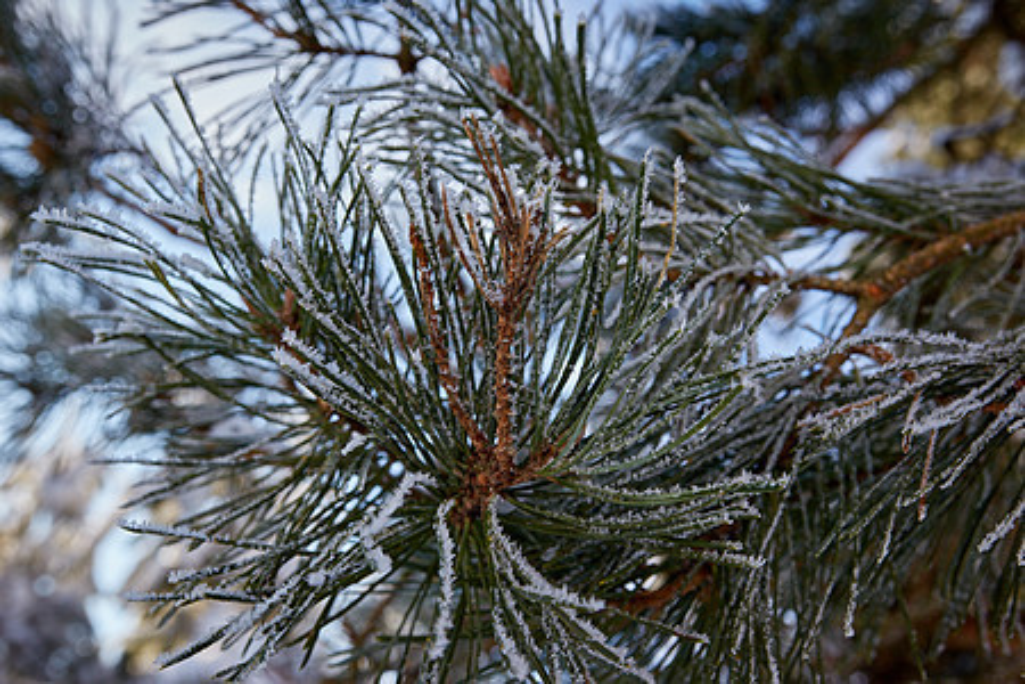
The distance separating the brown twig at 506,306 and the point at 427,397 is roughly 1.4 inches.
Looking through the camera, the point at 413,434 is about 11.4 inches away.
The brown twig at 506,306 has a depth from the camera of 10.5 inches.
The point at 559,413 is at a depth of 11.0 inches.
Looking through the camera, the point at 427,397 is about 11.4 inches away.
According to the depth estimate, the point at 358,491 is 12.4 inches from the camera.
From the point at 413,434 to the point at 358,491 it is 1.4 inches.
